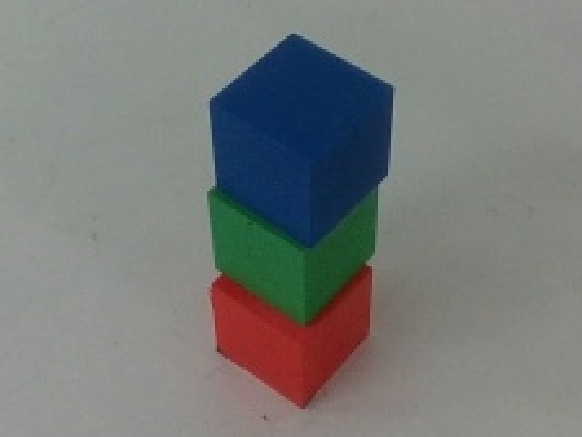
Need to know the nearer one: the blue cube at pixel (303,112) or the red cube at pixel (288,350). The blue cube.
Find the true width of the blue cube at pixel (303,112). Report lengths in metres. 0.070 m.
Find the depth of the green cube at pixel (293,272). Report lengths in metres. 0.452 m.
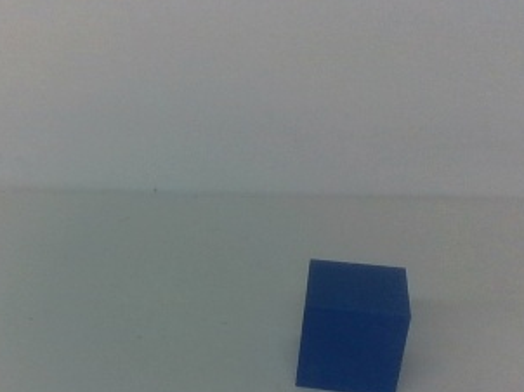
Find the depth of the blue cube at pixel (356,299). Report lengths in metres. 0.388 m.
